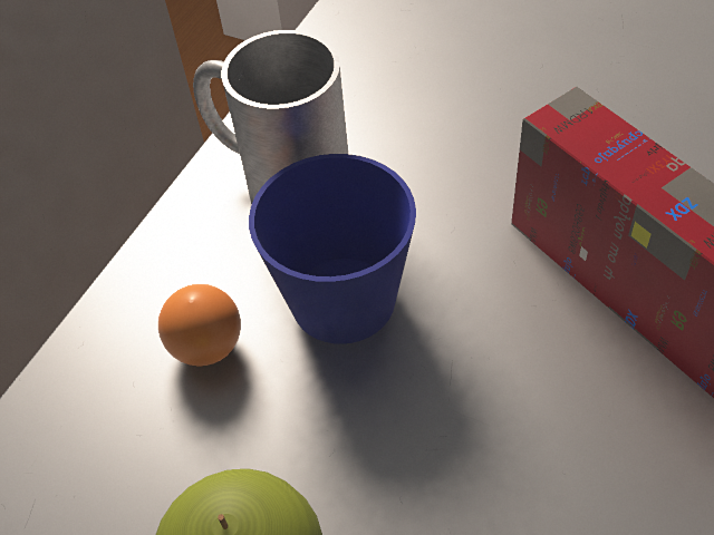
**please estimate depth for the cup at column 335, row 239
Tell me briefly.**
53.4 cm from the camera.

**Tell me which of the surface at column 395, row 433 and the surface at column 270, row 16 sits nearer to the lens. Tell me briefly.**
The surface at column 395, row 433, I think.

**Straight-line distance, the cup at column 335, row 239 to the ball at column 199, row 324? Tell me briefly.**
I get 10.1 cm.

